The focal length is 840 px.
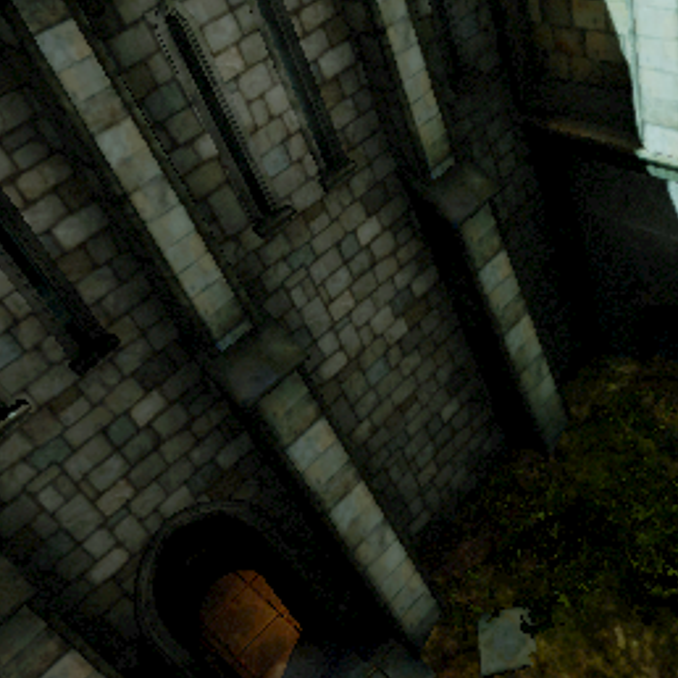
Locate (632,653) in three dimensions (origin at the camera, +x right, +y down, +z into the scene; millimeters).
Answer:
(3785, 3985, 10664)

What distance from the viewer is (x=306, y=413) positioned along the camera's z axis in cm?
970

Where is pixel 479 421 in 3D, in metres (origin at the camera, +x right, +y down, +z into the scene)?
(2.19, 1.22, 12.73)

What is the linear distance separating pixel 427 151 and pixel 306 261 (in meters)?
1.93

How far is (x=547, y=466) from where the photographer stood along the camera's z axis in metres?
12.6

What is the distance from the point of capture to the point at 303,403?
964 cm

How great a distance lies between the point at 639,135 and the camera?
963 cm

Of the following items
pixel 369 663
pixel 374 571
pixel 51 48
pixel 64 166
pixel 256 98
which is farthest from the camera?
pixel 369 663

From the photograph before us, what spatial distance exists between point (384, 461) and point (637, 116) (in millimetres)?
5662

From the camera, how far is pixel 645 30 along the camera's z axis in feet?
28.5

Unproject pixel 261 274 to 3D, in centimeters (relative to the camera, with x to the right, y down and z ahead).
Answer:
(-79, -75, 965)

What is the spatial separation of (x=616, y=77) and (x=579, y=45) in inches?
25.5

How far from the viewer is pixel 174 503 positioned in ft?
32.6

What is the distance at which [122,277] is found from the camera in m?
8.67

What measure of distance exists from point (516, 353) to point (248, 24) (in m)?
5.70

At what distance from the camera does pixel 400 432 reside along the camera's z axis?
463 inches

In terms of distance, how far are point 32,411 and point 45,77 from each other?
3202 millimetres

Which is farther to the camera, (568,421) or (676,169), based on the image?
(568,421)

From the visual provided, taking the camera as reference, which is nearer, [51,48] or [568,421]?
[51,48]

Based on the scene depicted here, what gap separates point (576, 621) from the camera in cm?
1117

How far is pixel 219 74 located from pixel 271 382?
3.15 m

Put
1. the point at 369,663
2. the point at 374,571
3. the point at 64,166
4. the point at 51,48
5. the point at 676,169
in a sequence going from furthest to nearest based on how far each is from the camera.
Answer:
the point at 369,663
the point at 374,571
the point at 676,169
the point at 64,166
the point at 51,48

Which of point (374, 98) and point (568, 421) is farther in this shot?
point (568, 421)
